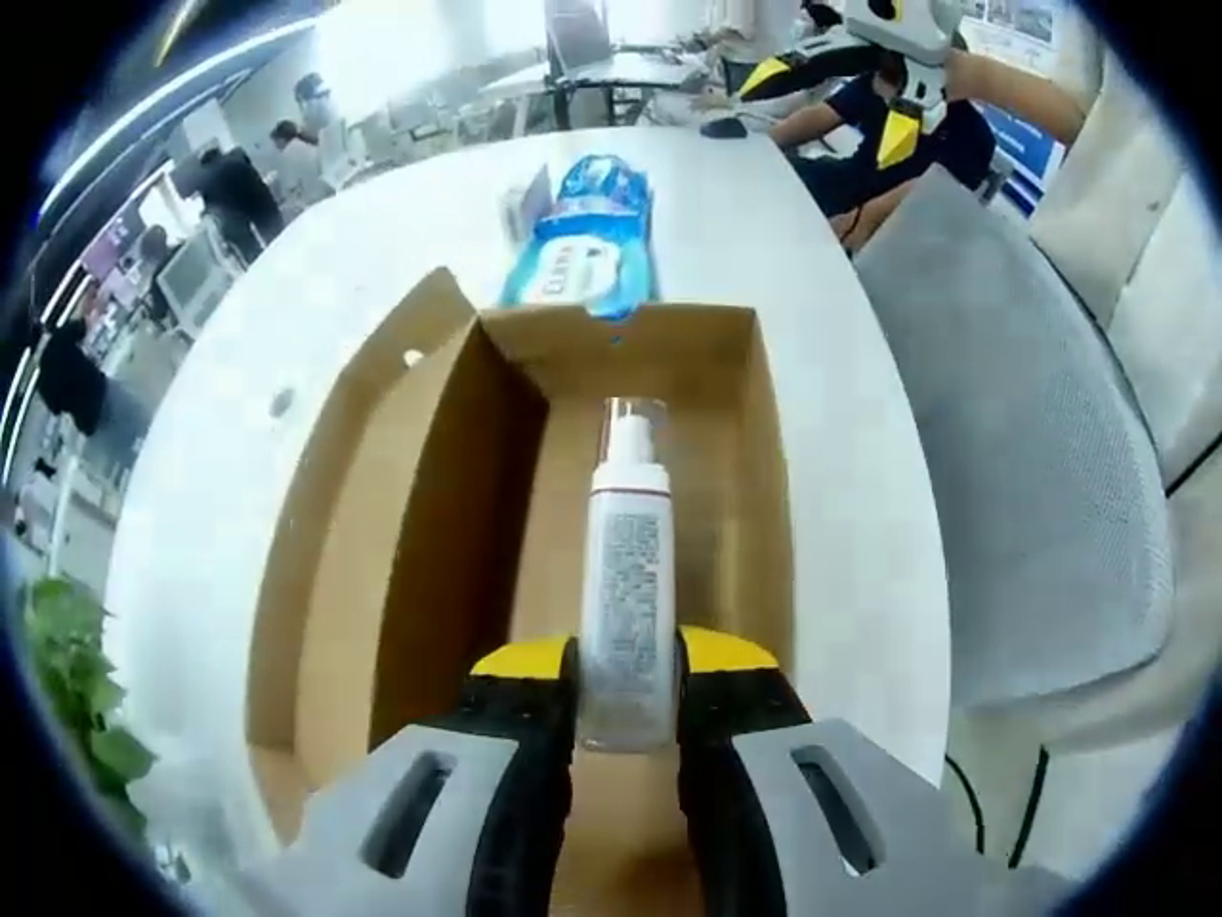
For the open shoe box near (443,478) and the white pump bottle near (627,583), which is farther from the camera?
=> The open shoe box.
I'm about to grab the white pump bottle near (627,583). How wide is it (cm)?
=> Approx. 2.7 centimeters.
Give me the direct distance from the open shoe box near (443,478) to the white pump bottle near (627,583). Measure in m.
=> Approx. 0.112 meters.
